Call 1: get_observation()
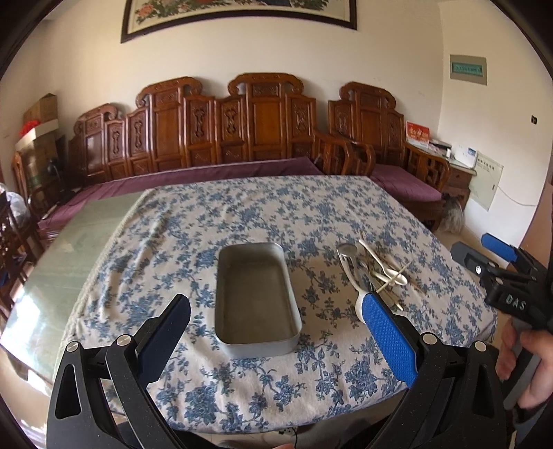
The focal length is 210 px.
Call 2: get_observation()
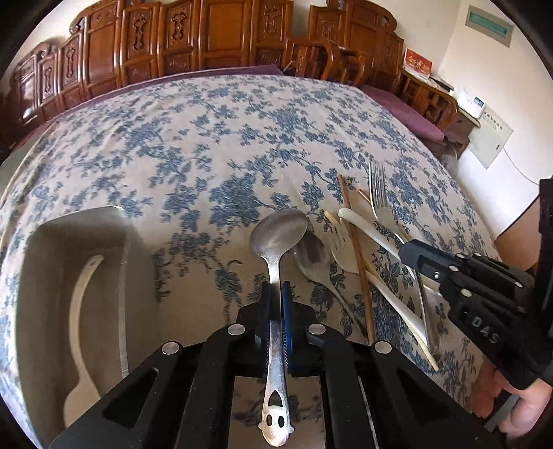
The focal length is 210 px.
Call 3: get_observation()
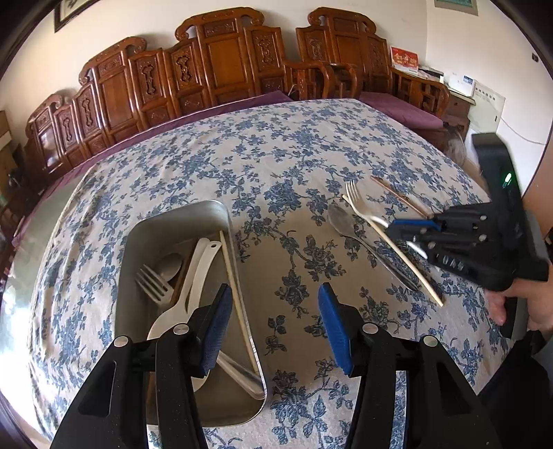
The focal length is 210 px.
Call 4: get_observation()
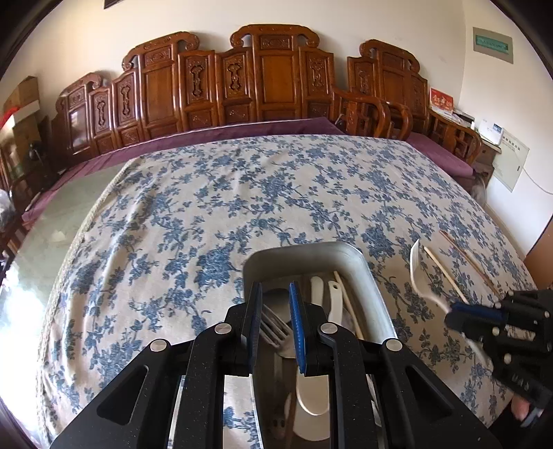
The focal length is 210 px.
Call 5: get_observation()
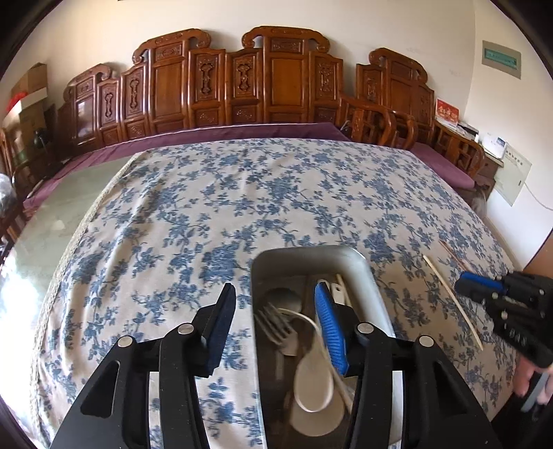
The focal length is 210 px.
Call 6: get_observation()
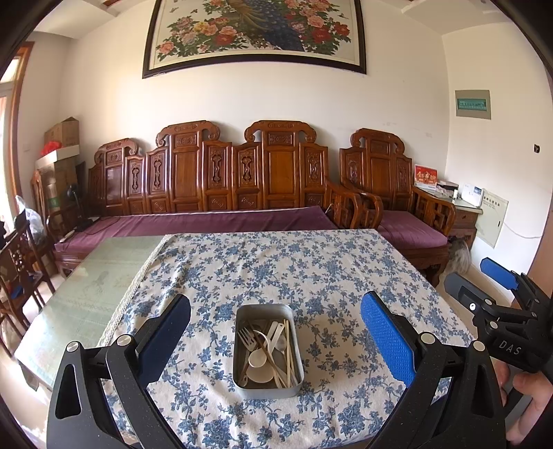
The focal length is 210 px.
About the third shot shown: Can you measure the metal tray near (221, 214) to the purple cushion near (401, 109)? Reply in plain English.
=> The metal tray near (221, 214) and the purple cushion near (401, 109) sit about 113.6 centimeters from each other.
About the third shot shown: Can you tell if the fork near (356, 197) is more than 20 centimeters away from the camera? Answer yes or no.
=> Yes
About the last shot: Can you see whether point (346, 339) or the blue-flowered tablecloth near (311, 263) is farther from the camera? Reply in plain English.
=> As for point (346, 339) and the blue-flowered tablecloth near (311, 263), the farther away is the blue-flowered tablecloth near (311, 263).
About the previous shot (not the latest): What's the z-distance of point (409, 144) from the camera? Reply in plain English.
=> Point (409, 144) is at a depth of 72.6 centimeters.
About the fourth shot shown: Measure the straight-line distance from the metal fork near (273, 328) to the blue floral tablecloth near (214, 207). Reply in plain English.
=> The estimated distance from the blue floral tablecloth near (214, 207) to the metal fork near (273, 328) is 23.3 centimeters.
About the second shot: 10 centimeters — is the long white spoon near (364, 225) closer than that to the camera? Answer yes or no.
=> No
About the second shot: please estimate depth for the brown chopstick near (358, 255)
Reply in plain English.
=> The z-distance from the camera to the brown chopstick near (358, 255) is 18.2 centimeters.
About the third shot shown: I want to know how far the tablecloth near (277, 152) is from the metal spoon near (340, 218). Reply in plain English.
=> A straight line from the tablecloth near (277, 152) to the metal spoon near (340, 218) would be 19.0 centimeters long.
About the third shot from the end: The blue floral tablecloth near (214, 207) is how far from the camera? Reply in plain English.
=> The depth of the blue floral tablecloth near (214, 207) is 35.0 centimeters.
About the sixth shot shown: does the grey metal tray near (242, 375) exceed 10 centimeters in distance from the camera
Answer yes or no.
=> Yes
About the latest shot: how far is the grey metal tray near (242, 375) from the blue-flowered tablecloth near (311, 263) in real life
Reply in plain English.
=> From the blue-flowered tablecloth near (311, 263) to the grey metal tray near (242, 375) it is 46.1 centimeters.
